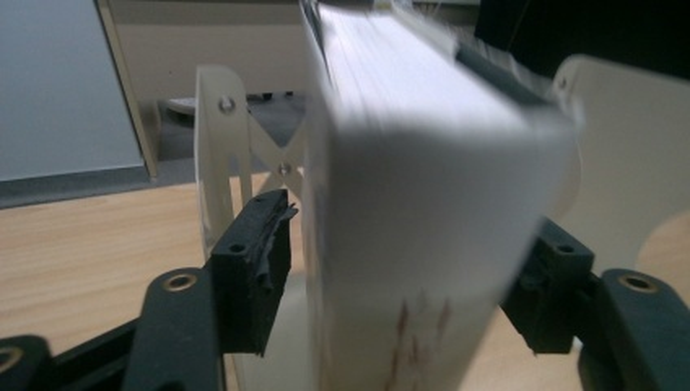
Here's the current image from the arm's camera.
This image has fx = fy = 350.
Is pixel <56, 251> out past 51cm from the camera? no
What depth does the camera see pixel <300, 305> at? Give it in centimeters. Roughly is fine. It's roughly 27cm from the lens.
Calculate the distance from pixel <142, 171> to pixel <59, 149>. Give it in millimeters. ~270mm
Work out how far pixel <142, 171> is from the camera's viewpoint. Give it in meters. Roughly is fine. Pixel <142, 171> sits about 1.40m away.
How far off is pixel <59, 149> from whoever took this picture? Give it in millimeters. 1254mm.
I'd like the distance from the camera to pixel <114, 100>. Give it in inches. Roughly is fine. The depth is 49in.
